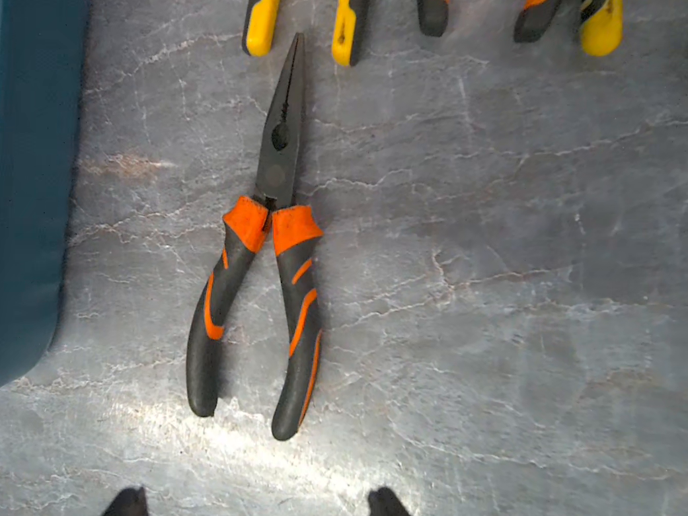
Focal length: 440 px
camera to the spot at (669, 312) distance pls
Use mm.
Roughly 194 mm from the viewpoint.

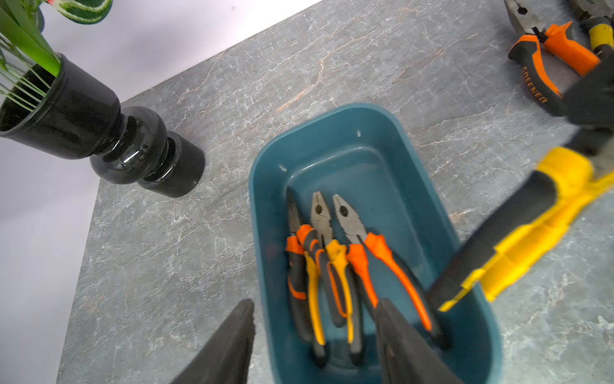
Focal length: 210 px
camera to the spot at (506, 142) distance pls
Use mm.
Roughly 228 mm from the viewpoint.

